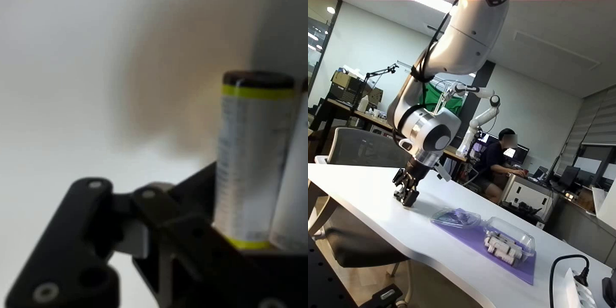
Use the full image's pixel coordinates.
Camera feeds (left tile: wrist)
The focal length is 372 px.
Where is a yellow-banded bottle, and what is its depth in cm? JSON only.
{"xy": [253, 161], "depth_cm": 12.3}
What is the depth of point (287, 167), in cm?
12.5
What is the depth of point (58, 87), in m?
0.154
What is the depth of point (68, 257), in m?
0.090
